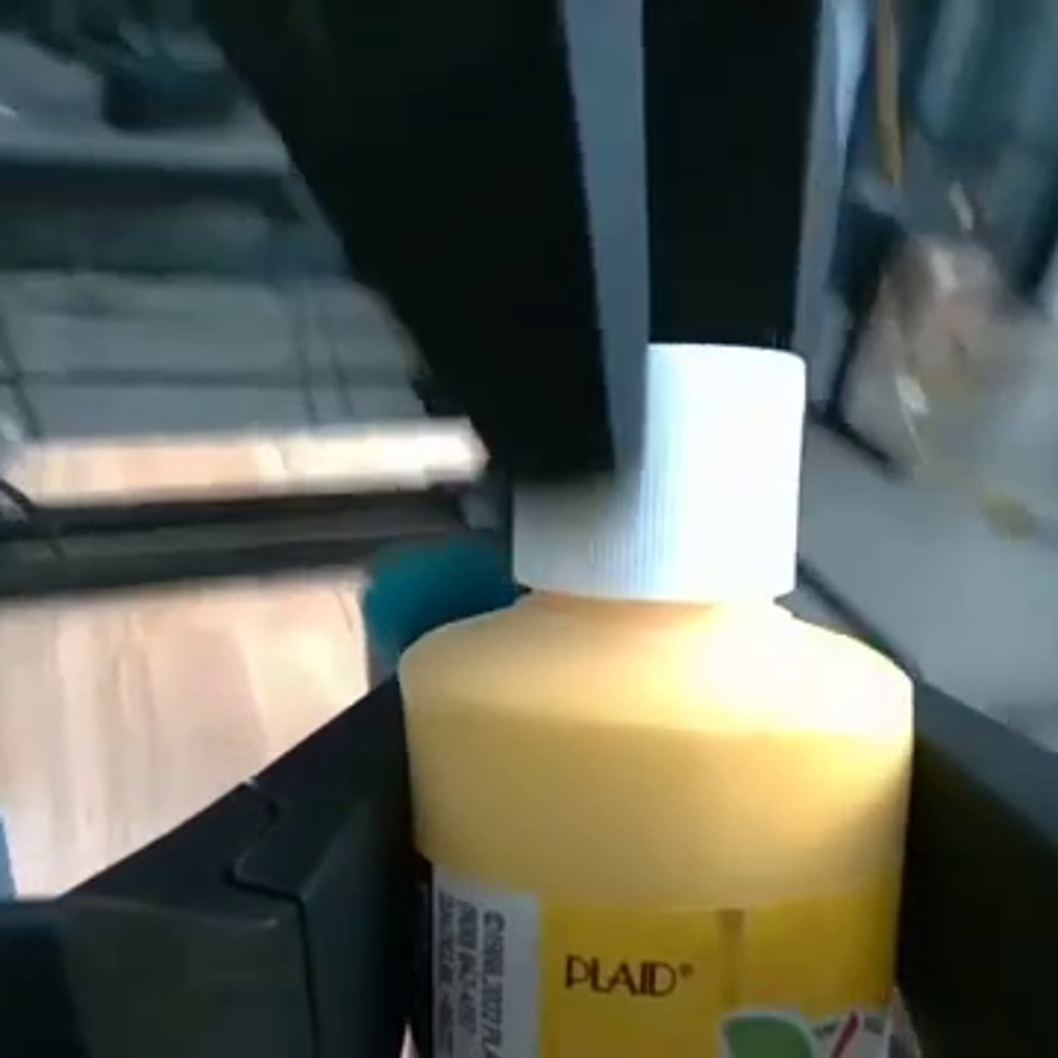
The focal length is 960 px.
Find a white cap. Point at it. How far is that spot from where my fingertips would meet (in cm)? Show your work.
Where the fingertips would meet: at (651, 690), depth ≈ 10.9 cm
White cap: at (668, 533), depth ≈ 7.8 cm
Ahead = object depth - fingertip depth = 7.8 - 10.9 = -3.1 cm
Right of the fingertips ≈ -0.2 cm
Down from the fingertips ≈ -1.8 cm
Total distance = √(ahead² + right² + down²) = √((-3.1)² + (-0.2)² + (-1.8)²) = 3.6 cm
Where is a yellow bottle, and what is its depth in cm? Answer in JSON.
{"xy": [662, 736], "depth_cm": 7.1}
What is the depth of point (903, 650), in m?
2.170
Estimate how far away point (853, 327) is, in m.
3.140
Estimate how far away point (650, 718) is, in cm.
7.1
